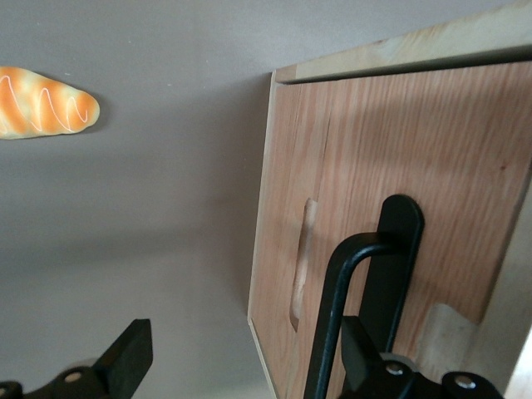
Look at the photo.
Distance from the fingertips to the croissant: 27.4 cm.
The side of the gripper that the handle near (392, 247) is on is the right.
